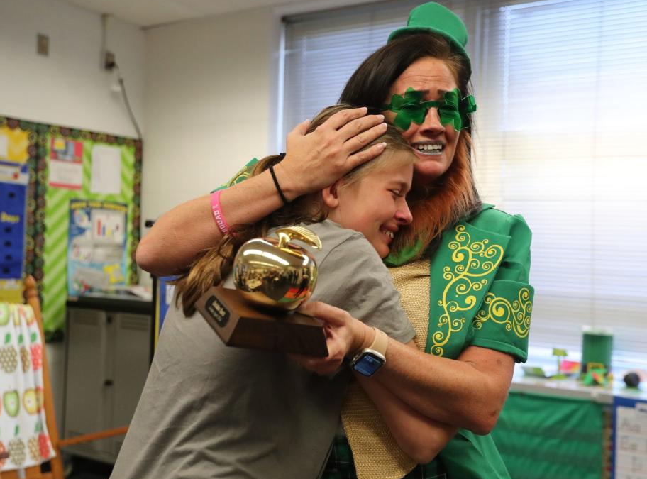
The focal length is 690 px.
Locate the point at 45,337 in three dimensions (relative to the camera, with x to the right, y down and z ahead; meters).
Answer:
(-1.74, 0.61, 4.29)

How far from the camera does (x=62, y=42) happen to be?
4304 mm

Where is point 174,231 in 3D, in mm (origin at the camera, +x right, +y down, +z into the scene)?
(-246, -13, 1136)

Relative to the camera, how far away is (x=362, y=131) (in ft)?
3.66

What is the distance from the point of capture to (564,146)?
357cm

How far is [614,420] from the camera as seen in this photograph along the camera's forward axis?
115 inches

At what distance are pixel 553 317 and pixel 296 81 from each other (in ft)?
7.14

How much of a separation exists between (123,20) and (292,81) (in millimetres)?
1280

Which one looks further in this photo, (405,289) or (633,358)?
(633,358)

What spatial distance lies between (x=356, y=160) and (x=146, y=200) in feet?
13.2

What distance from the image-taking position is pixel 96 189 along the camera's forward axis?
4552 mm

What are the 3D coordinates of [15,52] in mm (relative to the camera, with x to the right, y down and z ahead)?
(-1818, -1101, 4030)

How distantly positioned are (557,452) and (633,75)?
73.2 inches

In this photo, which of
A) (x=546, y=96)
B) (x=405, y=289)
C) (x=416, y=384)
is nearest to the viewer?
(x=416, y=384)

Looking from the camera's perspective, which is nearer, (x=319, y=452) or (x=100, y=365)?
(x=319, y=452)

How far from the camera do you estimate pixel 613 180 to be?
11.3 feet

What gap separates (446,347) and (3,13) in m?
3.80

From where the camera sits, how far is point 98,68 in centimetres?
456

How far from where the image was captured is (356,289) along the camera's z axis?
3.12 feet

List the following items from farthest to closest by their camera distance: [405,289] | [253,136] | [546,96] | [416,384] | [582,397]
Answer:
[253,136]
[546,96]
[582,397]
[405,289]
[416,384]

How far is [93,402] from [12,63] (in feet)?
6.82

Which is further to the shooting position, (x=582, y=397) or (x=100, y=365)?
(x=100, y=365)

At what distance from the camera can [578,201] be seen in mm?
3524
